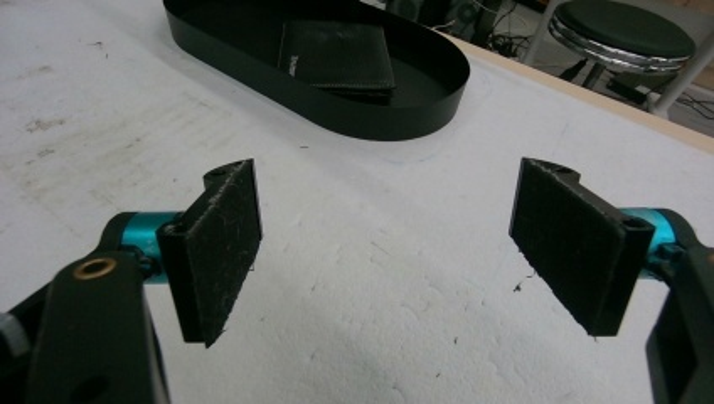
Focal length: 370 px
Taking depth into account, point column 96, row 98 and point column 157, row 155 are 8.5 centimeters apart.
Looking through the camera, point column 549, row 174 is about 9.8 centimeters away.
distance from point column 482, row 206 to point column 517, row 120 is roughly 11.6 centimeters
Point column 617, row 233 lies at roughly 7.4 centimeters from the camera.
Point column 482, row 206 is at a depth of 23.4 centimeters.
In the real scene, point column 549, row 174 and point column 617, row 233 are separated by 2.7 centimeters, point to point.
Point column 96, row 98 appears at a camera distance of 26.5 centimeters.
The camera sees point column 157, row 155 at a depth of 23.1 centimeters.
